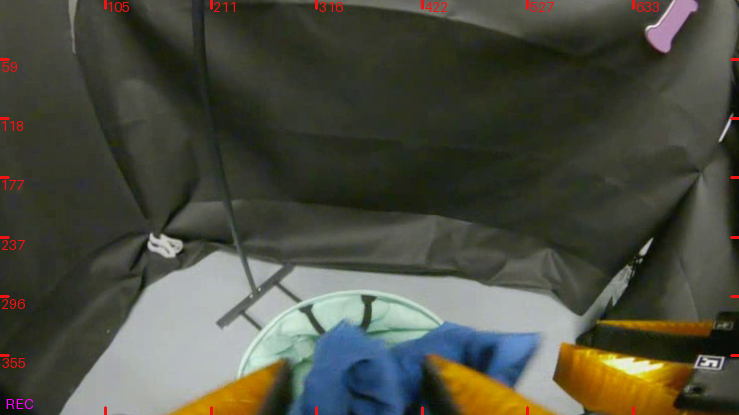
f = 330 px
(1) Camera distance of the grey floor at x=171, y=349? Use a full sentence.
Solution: Judging by eye, the grey floor at x=171, y=349 is 0.648 meters from the camera.
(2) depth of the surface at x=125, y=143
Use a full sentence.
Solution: From the lens, the surface at x=125, y=143 is about 0.616 meters away.
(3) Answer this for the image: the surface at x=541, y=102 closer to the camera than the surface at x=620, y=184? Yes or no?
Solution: yes
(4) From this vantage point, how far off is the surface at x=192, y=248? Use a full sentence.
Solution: The camera is separated from the surface at x=192, y=248 by 0.849 meters.
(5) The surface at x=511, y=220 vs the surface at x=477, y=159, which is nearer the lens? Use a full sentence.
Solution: Weighing the surface at x=511, y=220 against the surface at x=477, y=159 for camera distance, the nearer is the surface at x=477, y=159.
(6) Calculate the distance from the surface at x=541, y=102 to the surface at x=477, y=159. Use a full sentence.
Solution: Measured in 3D, the distance from the surface at x=541, y=102 to the surface at x=477, y=159 is 0.197 meters.
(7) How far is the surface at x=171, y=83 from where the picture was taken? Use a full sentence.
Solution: The camera sees the surface at x=171, y=83 at a depth of 0.570 meters.
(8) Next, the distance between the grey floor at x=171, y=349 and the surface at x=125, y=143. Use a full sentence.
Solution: The distance of the grey floor at x=171, y=349 from the surface at x=125, y=143 is about 0.608 meters.
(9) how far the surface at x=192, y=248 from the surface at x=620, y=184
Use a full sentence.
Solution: The surface at x=620, y=184 lies at a distance from the surface at x=192, y=248 of about 1.214 meters.
